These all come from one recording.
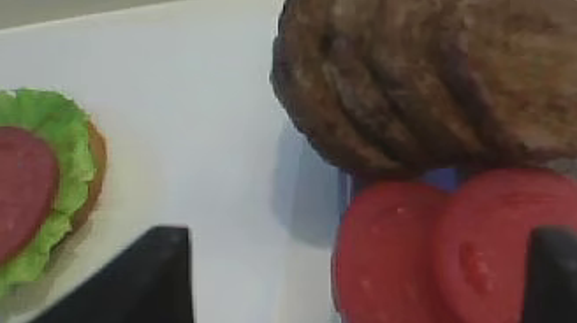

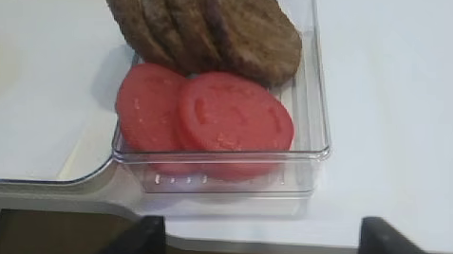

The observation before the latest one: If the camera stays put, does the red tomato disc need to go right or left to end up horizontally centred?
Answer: Left.
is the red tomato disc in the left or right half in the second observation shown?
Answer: Left.
